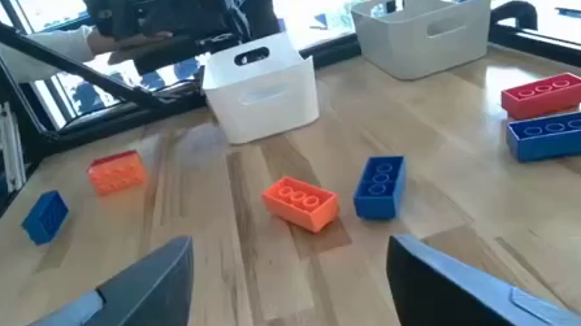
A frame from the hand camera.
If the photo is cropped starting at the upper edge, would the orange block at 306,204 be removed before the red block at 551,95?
no
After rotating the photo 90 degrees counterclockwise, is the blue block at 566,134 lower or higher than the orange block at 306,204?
higher
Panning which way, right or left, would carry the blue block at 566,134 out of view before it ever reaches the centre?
left
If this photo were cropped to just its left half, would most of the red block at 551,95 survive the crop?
no
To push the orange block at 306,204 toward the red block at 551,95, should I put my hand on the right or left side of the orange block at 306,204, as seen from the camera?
left
